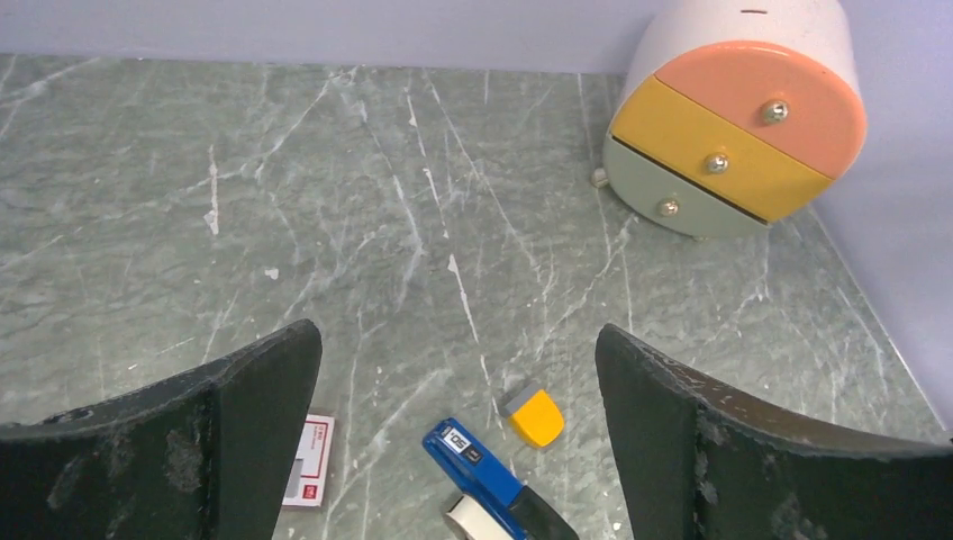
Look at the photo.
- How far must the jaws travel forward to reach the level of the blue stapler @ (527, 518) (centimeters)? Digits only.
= 1
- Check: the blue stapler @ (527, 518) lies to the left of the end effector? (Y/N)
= N
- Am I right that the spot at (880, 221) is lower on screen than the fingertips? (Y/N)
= N
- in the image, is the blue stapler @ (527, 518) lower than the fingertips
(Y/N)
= Y
